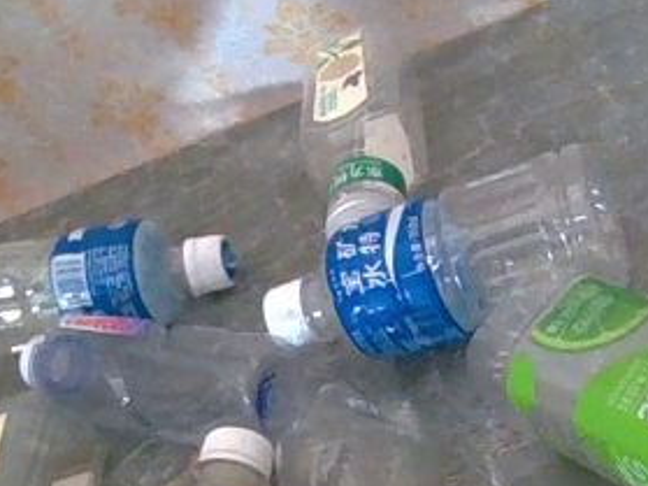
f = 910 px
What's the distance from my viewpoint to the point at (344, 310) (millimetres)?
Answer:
385
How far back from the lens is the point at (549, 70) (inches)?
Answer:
20
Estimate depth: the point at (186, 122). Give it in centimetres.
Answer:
67
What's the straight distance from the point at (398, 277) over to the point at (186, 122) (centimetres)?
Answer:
34
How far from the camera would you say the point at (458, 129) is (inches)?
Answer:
21
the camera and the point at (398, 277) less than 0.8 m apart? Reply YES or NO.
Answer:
YES
